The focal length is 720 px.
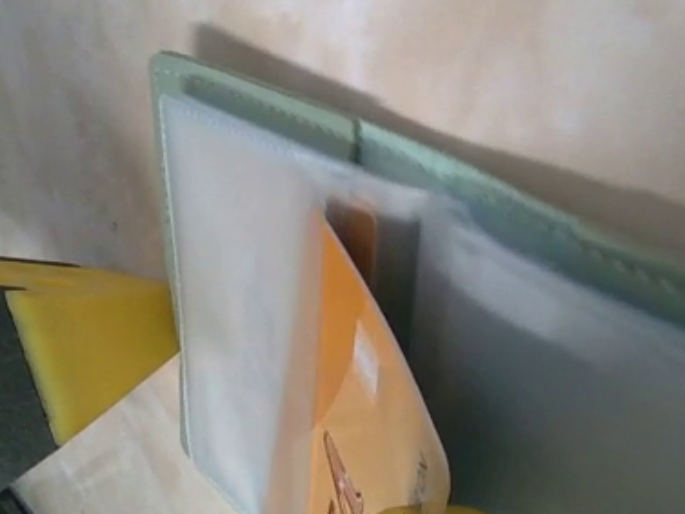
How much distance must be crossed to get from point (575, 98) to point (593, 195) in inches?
0.47

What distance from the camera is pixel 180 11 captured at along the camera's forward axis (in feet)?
0.514

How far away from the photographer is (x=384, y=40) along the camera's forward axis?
0.360ft

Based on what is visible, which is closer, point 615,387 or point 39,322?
point 615,387

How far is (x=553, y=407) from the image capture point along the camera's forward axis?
0.094 metres

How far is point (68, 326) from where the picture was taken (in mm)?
163

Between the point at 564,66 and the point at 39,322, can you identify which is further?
the point at 39,322

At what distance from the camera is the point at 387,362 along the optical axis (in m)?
0.102

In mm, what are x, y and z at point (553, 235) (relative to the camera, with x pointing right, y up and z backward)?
(27, 3, -90)

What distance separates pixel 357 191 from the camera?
0.113 meters

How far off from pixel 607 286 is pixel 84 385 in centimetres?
12.2

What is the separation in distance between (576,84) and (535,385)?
0.132 feet

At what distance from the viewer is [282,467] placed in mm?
146

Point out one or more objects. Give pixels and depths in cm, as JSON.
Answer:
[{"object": "tan-orange plastic credit card", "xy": [364, 415], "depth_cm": 11.1}]

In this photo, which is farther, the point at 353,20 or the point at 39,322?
the point at 39,322

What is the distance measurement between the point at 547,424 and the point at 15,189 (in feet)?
0.793

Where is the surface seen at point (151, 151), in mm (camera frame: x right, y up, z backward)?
(-46, 26, -182)

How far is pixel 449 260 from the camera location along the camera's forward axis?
104mm
